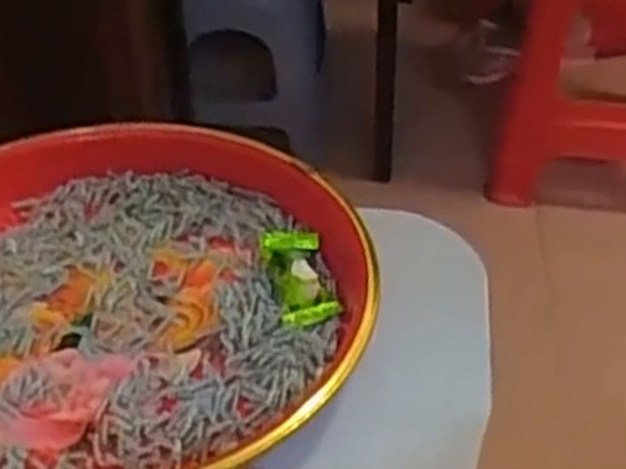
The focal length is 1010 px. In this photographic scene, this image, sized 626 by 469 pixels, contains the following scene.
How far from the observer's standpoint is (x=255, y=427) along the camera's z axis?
367 mm

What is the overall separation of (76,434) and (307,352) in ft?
0.303

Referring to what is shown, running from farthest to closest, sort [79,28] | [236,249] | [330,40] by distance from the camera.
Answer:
[330,40] → [79,28] → [236,249]

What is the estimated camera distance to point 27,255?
44.5cm

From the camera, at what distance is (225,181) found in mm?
478

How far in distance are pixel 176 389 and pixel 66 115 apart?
1576 mm

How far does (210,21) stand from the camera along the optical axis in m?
1.843

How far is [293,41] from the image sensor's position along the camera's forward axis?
6.087 ft

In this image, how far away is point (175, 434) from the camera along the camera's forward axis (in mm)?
366

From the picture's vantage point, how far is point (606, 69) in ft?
7.168

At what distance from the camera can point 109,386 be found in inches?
15.28

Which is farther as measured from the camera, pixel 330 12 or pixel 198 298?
pixel 330 12

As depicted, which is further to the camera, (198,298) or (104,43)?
(104,43)

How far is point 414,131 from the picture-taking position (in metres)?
1.911

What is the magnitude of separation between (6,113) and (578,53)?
105.1cm

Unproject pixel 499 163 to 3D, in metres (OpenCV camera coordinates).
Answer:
(0.366, -0.140, 1.988)

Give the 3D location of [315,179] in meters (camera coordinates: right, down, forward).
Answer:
(0.001, -0.025, 0.452)

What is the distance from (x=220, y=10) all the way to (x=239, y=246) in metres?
1.446

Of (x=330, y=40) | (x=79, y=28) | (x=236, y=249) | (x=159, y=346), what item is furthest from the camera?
(x=330, y=40)

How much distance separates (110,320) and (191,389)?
0.054 metres

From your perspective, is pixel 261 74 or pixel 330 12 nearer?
pixel 261 74

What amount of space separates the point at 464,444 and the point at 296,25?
1.577 m

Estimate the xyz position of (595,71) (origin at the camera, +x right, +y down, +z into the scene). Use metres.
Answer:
(0.611, -0.353, 2.189)
